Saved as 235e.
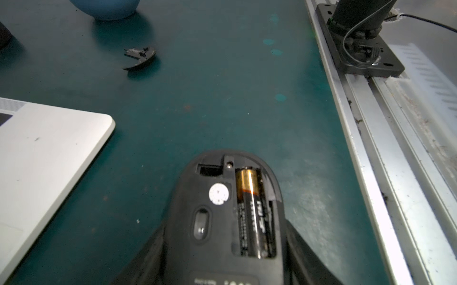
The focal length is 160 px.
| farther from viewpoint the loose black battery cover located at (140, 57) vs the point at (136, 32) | the point at (136, 32) |
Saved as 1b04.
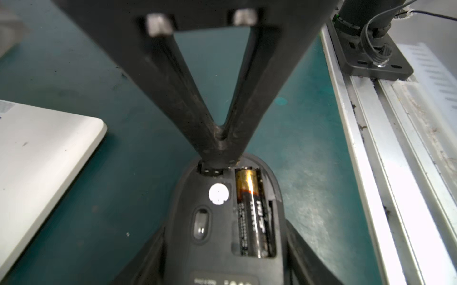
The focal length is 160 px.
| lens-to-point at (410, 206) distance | 10.8 centimeters |
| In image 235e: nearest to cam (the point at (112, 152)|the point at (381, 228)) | the point at (381, 228) |
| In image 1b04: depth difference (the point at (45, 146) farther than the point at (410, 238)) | 2.2 centimeters |
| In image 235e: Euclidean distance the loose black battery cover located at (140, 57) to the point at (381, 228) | 27.4 centimeters |
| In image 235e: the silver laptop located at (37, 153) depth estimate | 11.9 centimeters |
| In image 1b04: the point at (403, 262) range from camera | 9.3 centimeters |
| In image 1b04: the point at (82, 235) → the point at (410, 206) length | 21.2 centimeters |
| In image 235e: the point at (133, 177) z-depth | 11.6 centimeters |
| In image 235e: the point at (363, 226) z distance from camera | 10.1 centimeters |
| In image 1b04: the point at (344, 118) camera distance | 15.0 centimeters |
